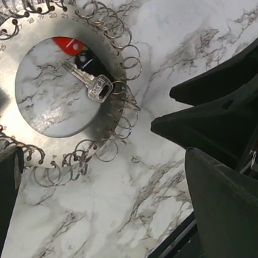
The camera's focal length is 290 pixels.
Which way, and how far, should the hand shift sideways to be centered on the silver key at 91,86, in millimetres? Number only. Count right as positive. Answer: -15
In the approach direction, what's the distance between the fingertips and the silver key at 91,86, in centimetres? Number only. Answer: 11
